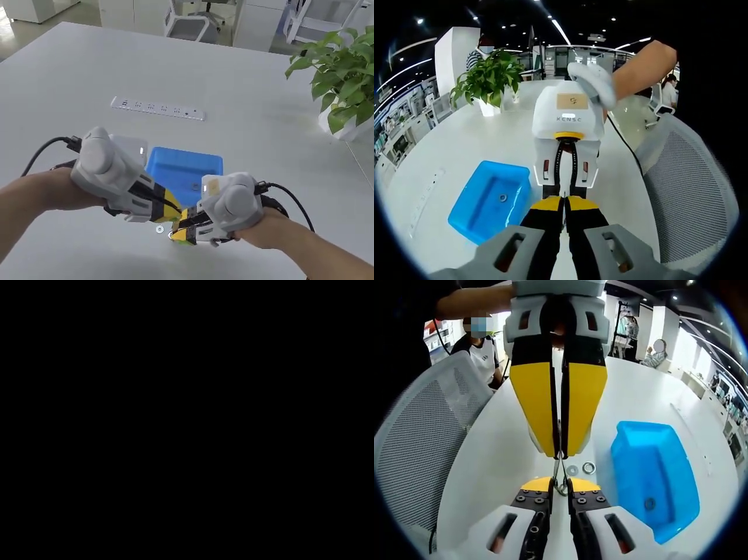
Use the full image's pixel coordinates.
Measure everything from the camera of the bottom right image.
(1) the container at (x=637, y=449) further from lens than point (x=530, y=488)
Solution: Yes
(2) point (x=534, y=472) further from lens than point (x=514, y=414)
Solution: No
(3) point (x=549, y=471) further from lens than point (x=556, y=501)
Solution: Yes
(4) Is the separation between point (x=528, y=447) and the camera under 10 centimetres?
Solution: No
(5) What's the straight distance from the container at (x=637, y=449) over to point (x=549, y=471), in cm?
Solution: 14.8 centimetres
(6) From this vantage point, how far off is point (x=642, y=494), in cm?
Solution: 12.5 centimetres
